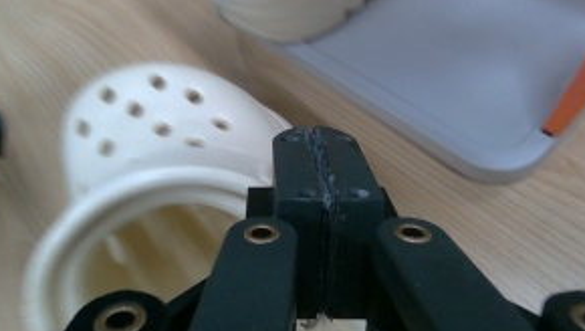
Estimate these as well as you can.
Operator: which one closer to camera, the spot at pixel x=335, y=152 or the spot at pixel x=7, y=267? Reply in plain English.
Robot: The spot at pixel x=335, y=152, by the look of it.
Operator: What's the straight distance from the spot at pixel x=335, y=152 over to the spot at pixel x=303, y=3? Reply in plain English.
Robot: Best guess: 15.4 cm.
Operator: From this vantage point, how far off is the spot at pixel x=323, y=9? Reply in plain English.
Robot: Its depth is about 24.1 cm.
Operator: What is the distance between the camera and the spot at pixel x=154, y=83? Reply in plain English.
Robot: Close to 19.7 cm.
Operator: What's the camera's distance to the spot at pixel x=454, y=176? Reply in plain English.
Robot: Somewhere near 20.4 cm.
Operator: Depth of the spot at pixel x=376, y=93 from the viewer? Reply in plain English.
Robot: The depth is 22.6 cm.
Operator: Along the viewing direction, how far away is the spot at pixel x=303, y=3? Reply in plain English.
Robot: I'd estimate 23.3 cm.
